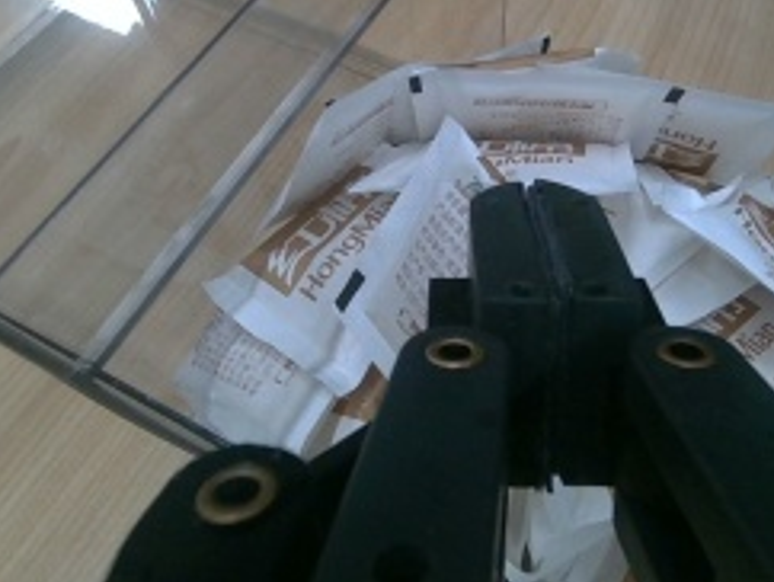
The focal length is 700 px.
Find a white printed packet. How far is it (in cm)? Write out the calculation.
Location: (276, 292)
Edges: (276, 343), (383, 196)
Size in pixels = √((383 − 276)² + (343 − 196)²) = 182 px
Physical size ≈ 4.5 cm
Distance = focal length × physical size / size in pixels = 700 × 4.5 / 182 = 17.3 cm
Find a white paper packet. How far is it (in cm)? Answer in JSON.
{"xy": [257, 401], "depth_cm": 16.1}
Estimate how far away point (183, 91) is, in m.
0.267
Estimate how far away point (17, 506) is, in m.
0.193
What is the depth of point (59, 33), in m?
0.282
